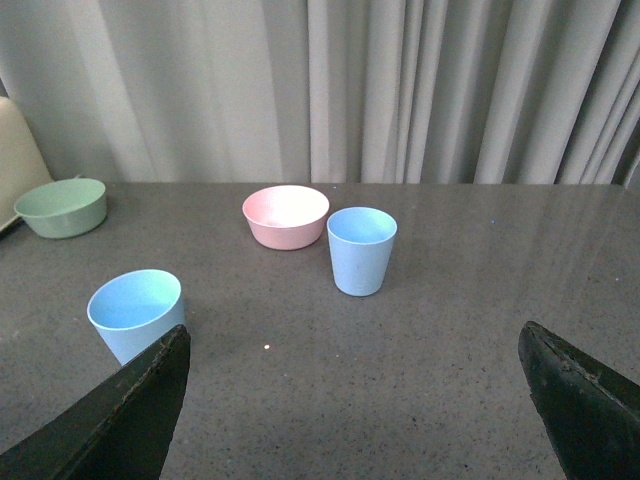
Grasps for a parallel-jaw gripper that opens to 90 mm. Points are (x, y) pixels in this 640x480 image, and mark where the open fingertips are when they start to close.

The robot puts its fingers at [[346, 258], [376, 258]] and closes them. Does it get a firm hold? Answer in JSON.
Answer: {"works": false, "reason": "too_narrow"}

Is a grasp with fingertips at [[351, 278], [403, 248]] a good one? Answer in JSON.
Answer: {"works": true}

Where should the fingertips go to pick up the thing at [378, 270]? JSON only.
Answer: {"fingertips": [[319, 259], [396, 269]]}

